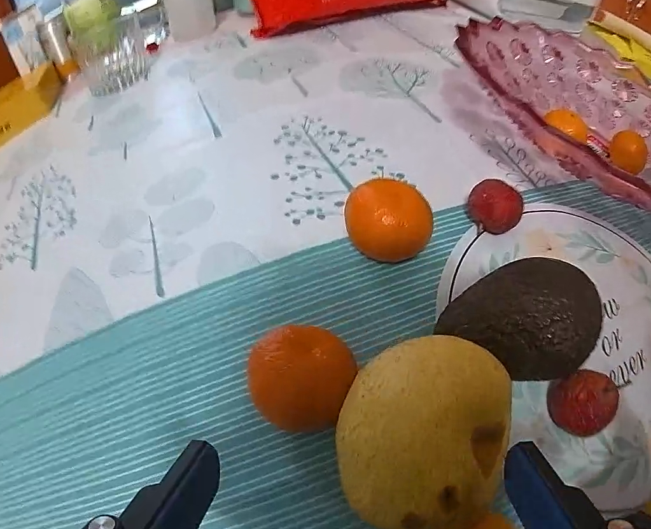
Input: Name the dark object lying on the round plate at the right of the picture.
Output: It is an avocado.
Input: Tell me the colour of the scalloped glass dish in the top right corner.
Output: Translucent pink
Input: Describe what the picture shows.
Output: A gripper reaches over a table with a tree-patterned cloth and a striped teal mat, where a large yellow fruit, oranges, an avocado and small red fruits sit near or on a decorated plate, with a pink glass dish and other items behind.
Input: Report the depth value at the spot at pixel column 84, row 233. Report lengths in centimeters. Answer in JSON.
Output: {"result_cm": 23.9}
